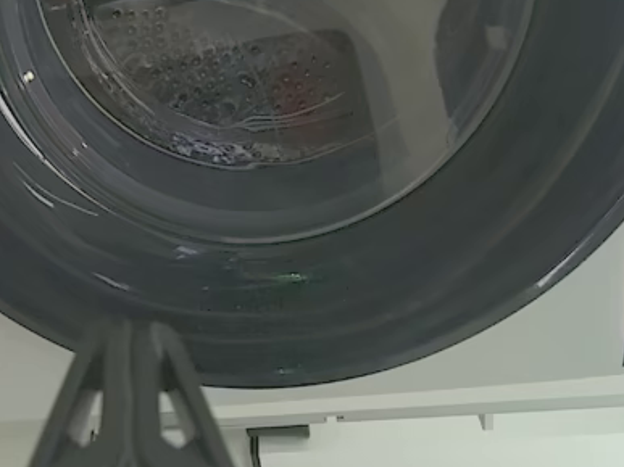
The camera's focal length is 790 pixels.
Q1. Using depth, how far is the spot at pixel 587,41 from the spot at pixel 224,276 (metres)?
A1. The distance is about 0.225m.

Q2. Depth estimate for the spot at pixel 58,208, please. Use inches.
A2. About 18.4in.

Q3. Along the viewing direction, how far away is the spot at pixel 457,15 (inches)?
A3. Depth: 18.2in.

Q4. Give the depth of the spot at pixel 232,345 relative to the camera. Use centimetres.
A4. I'd say 49.0cm.

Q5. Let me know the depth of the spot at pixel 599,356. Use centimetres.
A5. I'd say 54.3cm.

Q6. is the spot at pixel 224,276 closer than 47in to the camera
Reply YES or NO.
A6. YES

